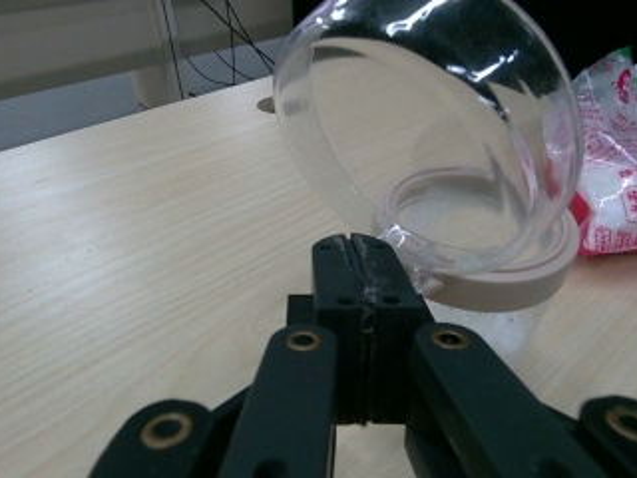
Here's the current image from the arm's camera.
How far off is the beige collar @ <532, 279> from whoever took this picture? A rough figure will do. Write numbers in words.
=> Fifteen centimetres
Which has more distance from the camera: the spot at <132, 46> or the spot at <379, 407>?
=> The spot at <132, 46>
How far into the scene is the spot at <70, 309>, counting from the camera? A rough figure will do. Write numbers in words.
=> Twenty-five centimetres
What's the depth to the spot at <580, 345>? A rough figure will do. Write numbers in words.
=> Twenty-four centimetres
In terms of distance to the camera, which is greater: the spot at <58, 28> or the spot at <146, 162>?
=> The spot at <58, 28>
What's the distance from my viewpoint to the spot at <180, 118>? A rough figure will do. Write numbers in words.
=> Forty-six centimetres
